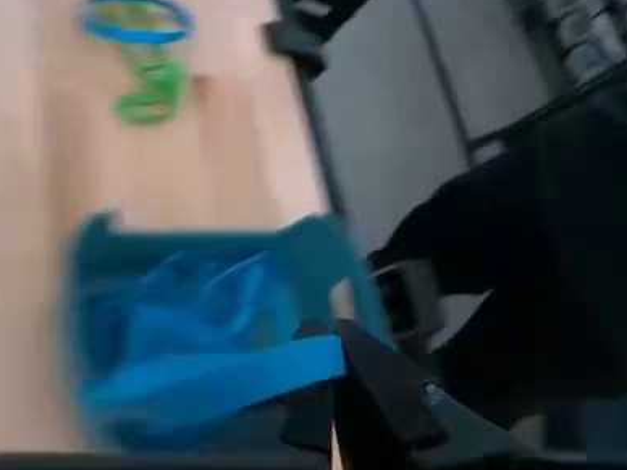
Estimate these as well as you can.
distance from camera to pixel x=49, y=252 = 0.24 m
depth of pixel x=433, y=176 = 1.99 m
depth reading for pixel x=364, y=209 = 1.68 m
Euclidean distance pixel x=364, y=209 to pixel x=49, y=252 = 1.47 m
